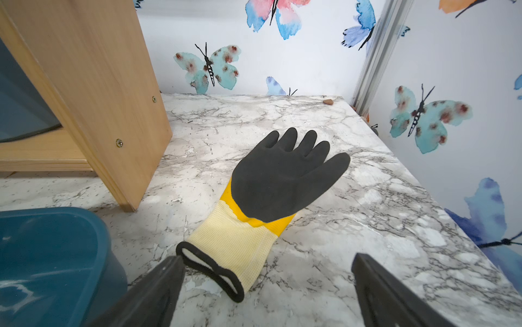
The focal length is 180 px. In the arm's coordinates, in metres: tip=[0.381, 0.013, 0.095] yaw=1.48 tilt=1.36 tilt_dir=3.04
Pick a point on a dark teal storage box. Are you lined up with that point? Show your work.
Dark teal storage box: at (64, 278)
Where the gripper would land if lowered vertically: (255, 317)
Offset right in the image ~ -0.162 m
Offset up in the image ~ 0.019 m
Image right, in the arm's axes = (cos(yaw), sin(yaw)) = (cos(1.48), sin(1.48)) = (0.091, 0.996)
Image up, in the arm's axes = (-sin(yaw), cos(yaw)) = (-0.996, 0.091)
Move = offset right * image right + offset up * image up = -0.162 * (0.091, 0.996) + 0.019 * (-0.996, 0.091) = (-0.034, -0.160) m
Target = tip + move = (0.381, 0.013) + (-0.034, -0.160) = (0.347, -0.147) m
Distance to move = sqrt((-0.034)**2 + (-0.160)**2) = 0.164 m
Lined up (within 0.02 m)? 0.164 >= 0.02, so no
